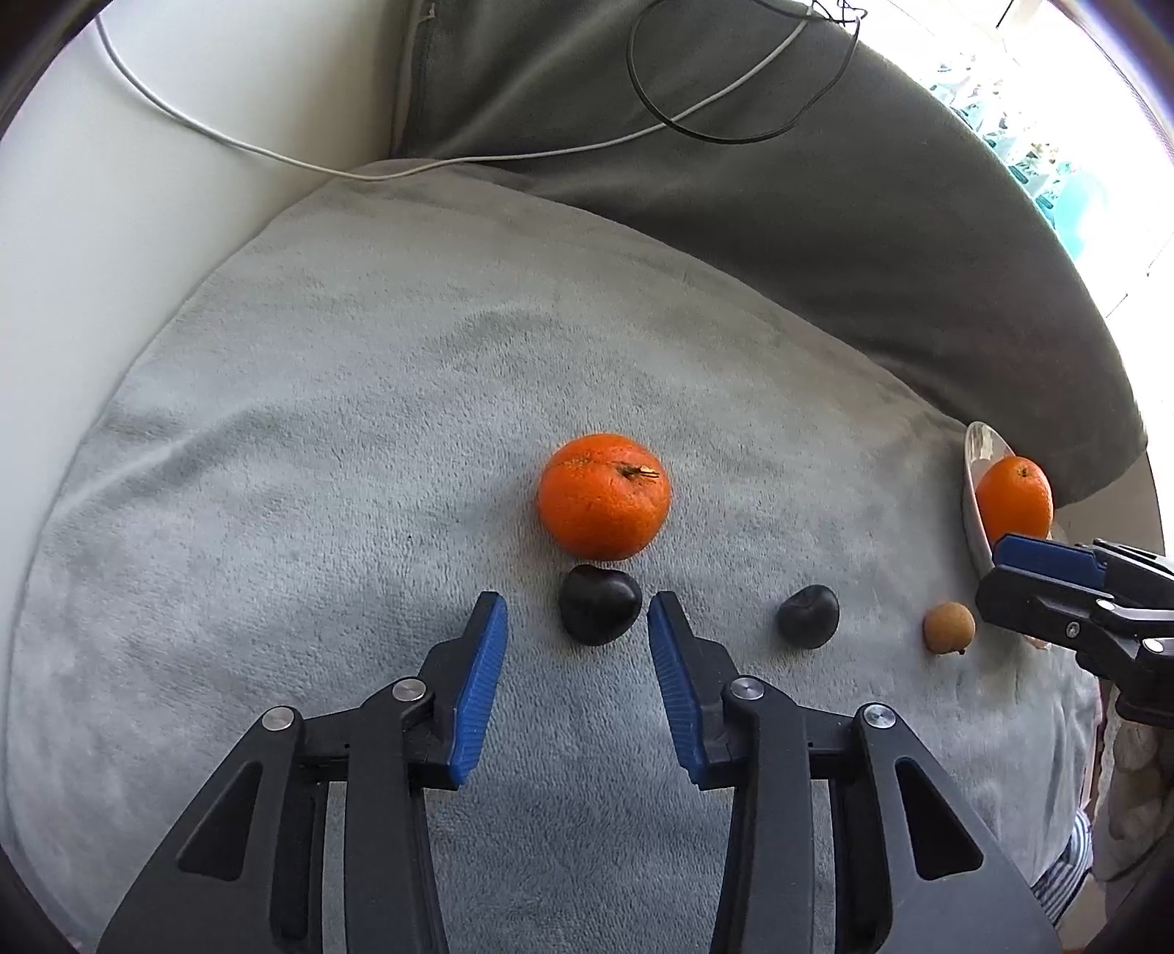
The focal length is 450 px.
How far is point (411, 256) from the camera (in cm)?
18.2
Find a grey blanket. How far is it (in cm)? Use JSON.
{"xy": [295, 498], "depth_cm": 12.2}
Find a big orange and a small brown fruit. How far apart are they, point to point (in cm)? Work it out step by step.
Big orange: at (605, 492), depth ≈ 12.5 cm
Small brown fruit: at (947, 627), depth ≈ 15.7 cm
Gap across the image ≈ 18.5 cm
Depth gap = 15.7 - 12.5 = 3.2 cm
Straight-line distance = √(gap across the image² + depth gap²) = √(18.5² + 3.2²) = 18.8 cm
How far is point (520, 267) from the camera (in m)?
0.197
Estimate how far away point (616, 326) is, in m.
0.195
